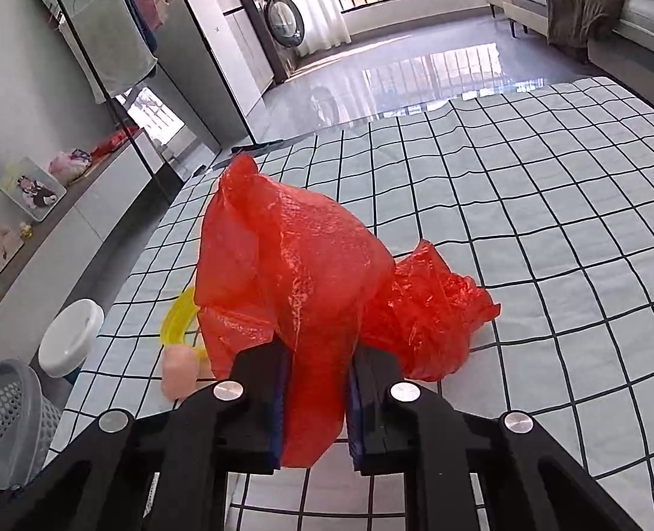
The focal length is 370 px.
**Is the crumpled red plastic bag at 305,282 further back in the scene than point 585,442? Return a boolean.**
False

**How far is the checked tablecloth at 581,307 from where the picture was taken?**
Approximately 196 millimeters.

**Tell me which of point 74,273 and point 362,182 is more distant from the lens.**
Point 74,273 is the farther one.

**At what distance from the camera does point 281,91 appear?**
Close to 2407 millimeters.

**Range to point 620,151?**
270 millimeters, roughly.

